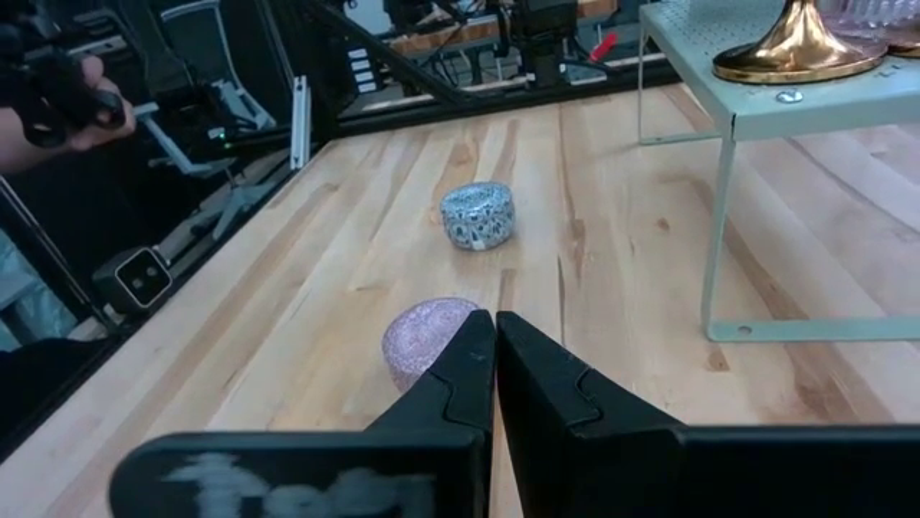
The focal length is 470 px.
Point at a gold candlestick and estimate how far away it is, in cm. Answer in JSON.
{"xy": [799, 55], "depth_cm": 20.2}
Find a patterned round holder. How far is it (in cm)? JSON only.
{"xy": [477, 206], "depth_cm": 37.5}
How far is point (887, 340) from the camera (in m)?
0.241
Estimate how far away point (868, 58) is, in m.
0.192
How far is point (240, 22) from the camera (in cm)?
268.8
